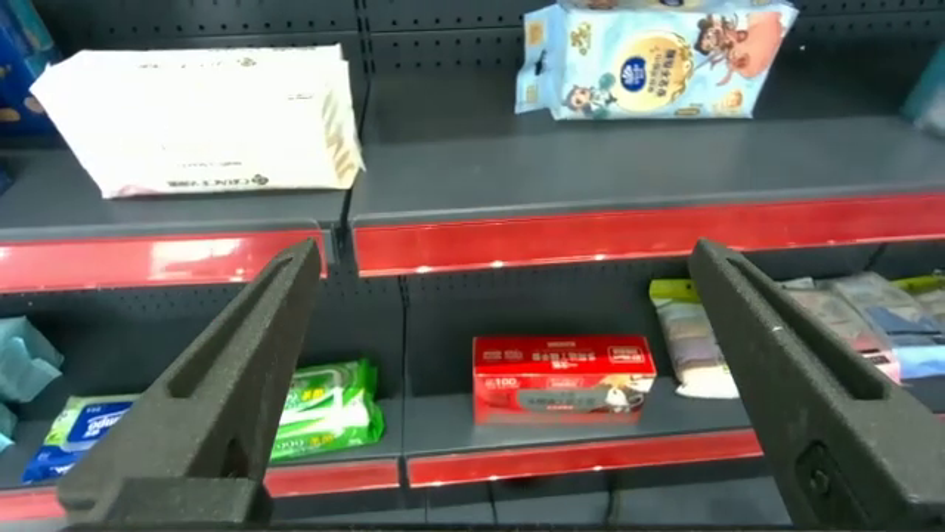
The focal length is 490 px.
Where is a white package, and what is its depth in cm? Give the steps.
Pixel: (182, 120)
Edges: (56, 125), (353, 114)
Size in pixels = √((353 − 56)² + (125 − 114)²) = 297 px
Real size ≈ 23.1 cm
Depth = focal length × real size / size in pixels = 490 × 23.1 / 297 = 38.1 cm
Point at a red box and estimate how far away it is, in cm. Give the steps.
Pixel: (550, 379)
Edges: (474, 380), (653, 378)
Size in pixels = √((653 − 474)² + (380 − 378)²) = 179 px
Real size ≈ 23.4 cm
Depth = focal length × real size / size in pixels = 490 × 23.4 / 179 = 64.1 cm
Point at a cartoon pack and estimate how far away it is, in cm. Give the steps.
Pixel: (628, 58)
Edges: (524, 59), (772, 59)
Size in pixels = 772 − 524 = 248 px
Real size ≈ 23.8 cm
Depth = focal length × real size / size in pixels = 490 × 23.8 / 248 = 47.0 cm
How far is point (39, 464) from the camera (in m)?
0.754
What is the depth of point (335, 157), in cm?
40.7
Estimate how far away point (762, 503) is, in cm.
99.9
